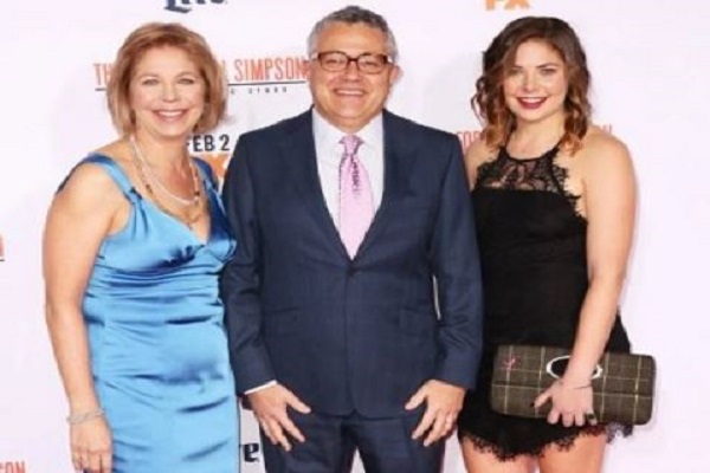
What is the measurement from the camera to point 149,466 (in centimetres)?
208

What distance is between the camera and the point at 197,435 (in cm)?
213

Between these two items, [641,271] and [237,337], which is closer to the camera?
[237,337]

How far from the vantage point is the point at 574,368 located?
213cm

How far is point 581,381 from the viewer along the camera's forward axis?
2.12m

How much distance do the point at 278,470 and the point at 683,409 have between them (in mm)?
1488

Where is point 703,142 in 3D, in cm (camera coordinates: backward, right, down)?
(-292, 107, -29)

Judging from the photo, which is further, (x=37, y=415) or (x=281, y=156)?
(x=37, y=415)

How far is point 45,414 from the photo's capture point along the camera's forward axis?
113 inches

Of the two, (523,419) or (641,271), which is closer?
(523,419)

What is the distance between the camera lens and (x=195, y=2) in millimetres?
2742

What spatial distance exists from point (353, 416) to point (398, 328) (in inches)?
9.0

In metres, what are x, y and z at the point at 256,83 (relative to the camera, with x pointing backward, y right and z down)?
(-2.80, -0.29, -0.45)

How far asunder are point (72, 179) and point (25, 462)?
1.30m

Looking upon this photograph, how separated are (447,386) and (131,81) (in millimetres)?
987

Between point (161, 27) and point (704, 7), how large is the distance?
169 cm

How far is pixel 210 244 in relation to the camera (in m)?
2.11

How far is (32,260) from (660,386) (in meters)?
1.98

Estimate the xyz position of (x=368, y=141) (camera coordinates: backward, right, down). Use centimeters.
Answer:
(-220, 3, -22)

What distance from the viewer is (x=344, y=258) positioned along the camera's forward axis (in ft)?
6.90

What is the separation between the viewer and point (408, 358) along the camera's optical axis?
2.19 meters
